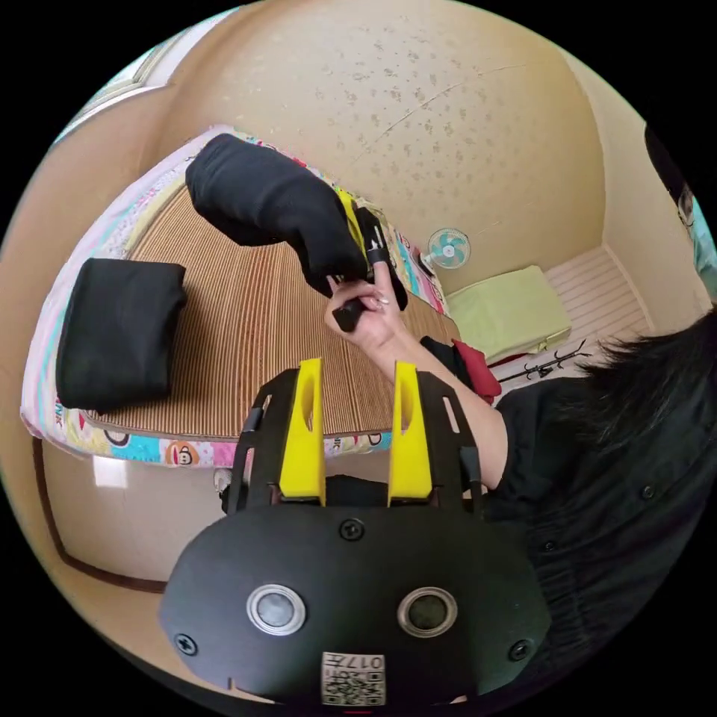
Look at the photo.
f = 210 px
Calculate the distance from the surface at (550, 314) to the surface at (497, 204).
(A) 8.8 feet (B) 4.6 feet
B
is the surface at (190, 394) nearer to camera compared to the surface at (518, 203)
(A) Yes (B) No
A
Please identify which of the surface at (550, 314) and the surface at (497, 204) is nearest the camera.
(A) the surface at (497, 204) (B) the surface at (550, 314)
A
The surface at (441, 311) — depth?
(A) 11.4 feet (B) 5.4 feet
B
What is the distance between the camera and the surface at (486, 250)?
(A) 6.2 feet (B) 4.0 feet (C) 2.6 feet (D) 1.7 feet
A
